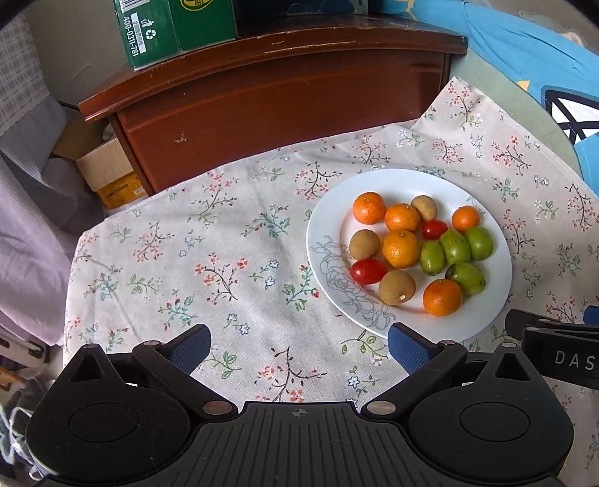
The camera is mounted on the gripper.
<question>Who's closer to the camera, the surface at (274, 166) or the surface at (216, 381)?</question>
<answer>The surface at (216, 381).</answer>
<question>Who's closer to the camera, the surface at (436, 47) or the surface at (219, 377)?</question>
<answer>The surface at (219, 377).</answer>
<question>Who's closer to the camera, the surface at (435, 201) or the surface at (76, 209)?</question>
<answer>The surface at (435, 201).</answer>
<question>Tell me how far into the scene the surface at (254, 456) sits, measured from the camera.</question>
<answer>43 mm.</answer>
